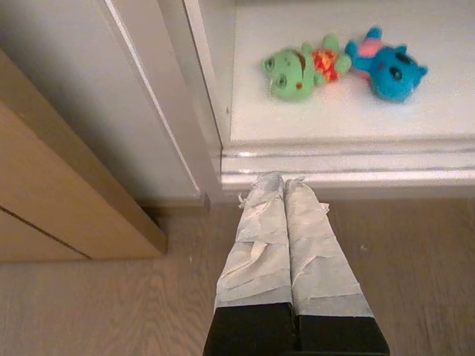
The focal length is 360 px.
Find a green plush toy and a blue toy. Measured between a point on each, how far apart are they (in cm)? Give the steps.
Green plush toy: at (302, 68), depth ≈ 73.9 cm
Blue toy: at (383, 63), depth ≈ 72.1 cm
Gap across the image ≈ 16.1 cm
Depth gap = 73.9 - 72.1 = 1.8 cm
Total distance = √(gap across the image² + depth gap²) = √(16.1² + 1.8²) = 16.2 cm
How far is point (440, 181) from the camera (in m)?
0.720
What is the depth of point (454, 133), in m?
0.739
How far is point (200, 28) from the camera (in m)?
0.506
